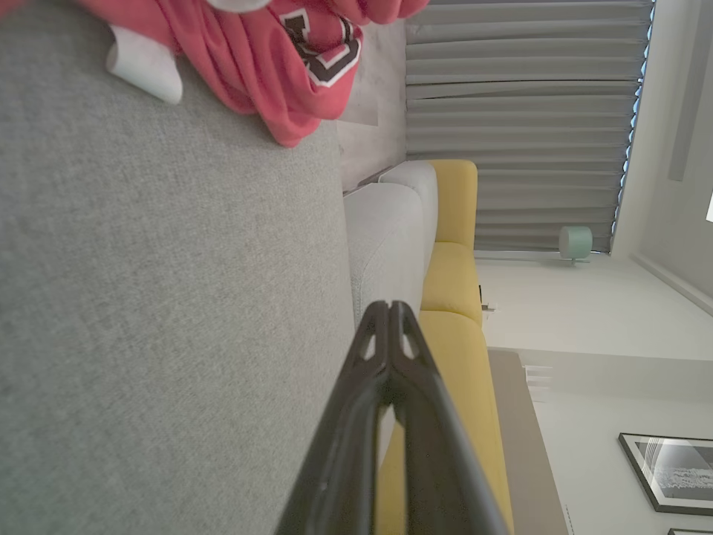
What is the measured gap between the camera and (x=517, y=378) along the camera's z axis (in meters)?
1.714

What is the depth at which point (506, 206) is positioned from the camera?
11.498 feet

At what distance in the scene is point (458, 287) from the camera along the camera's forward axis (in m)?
1.997

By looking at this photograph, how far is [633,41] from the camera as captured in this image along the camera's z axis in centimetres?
284.3

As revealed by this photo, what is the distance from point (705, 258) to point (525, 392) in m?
2.079

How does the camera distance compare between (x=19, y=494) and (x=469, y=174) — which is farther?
(x=469, y=174)

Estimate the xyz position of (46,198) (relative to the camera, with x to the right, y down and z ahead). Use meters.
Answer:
(-0.085, -0.019, 0.104)

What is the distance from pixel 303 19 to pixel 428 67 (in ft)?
11.764

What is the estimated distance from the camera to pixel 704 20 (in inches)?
99.12

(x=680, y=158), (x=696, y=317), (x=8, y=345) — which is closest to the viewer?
(x=8, y=345)

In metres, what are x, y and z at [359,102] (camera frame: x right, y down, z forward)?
(0.016, -0.801, 1.799)

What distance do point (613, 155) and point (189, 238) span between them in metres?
3.987

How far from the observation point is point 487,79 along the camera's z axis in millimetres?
3187

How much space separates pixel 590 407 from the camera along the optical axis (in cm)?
183.0

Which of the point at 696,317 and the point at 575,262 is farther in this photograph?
the point at 575,262

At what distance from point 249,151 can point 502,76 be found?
3634 mm

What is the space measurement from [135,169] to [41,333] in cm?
6.0

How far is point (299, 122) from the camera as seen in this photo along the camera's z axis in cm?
19.3

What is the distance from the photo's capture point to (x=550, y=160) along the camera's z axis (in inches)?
129.05

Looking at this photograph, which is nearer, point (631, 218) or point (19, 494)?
point (19, 494)

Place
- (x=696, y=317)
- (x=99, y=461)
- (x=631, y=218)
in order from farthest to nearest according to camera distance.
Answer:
(x=631, y=218) > (x=696, y=317) > (x=99, y=461)

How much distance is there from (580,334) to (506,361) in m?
0.580

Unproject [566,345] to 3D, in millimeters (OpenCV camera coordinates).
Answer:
(1190, 440, 1941)
